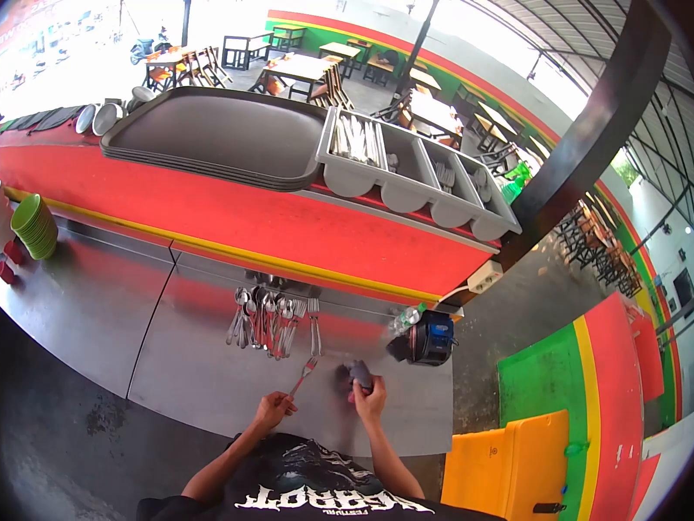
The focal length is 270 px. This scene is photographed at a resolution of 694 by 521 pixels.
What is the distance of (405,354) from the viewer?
83.0cm

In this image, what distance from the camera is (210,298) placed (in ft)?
2.47

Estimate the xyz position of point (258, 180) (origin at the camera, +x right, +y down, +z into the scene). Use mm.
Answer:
(-157, -143, 439)

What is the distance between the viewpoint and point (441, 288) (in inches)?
31.88

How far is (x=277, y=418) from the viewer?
0.51m

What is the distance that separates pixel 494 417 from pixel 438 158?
2.04 m

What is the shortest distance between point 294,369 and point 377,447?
331mm

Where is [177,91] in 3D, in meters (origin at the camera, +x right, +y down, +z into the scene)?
(-0.509, -0.522, 0.563)

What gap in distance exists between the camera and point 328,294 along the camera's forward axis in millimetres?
849

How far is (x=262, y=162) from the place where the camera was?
0.47 metres

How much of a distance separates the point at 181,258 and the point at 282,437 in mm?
625

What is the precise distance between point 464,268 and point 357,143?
1.522ft

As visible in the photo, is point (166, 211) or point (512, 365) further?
point (512, 365)

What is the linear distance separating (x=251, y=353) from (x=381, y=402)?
377 mm

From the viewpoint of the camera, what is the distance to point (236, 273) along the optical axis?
802 mm

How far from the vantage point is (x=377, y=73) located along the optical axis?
5.91 m

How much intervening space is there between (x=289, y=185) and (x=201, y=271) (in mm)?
517

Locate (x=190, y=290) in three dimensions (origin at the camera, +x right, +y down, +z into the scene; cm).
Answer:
(-50.0, 9.7, 74.5)

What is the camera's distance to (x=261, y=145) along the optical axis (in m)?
0.50
